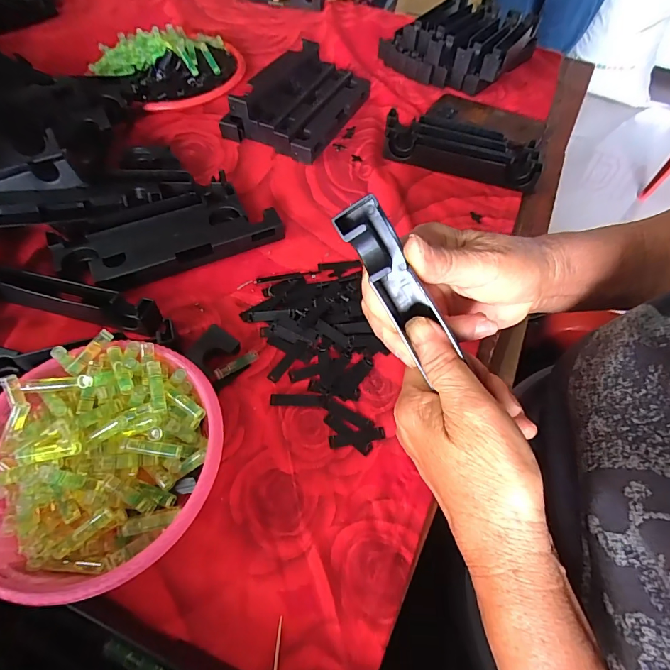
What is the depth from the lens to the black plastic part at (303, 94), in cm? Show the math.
Opposite edges: (317, 43), (234, 141)
Actual span across the line of sight ≈ 18.4 cm
Apparent span = √((317 - 234)² + (141 - 43)²) = 128 px
Focal length ≈ 400 px
Depth = focal length · actual span / apparent span = 400 · 18.4 / 128 = 57.5 cm
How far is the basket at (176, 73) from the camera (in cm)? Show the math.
Opposite edges: (90, 73), (237, 51)
Actual span across the line of sight ≈ 22.6 cm
Apparent span = √((237 - 90)² + (73 - 51)²) = 149 px
Depth = focal length · actual span / apparent span = 400 · 22.6 / 149 = 60.7 cm
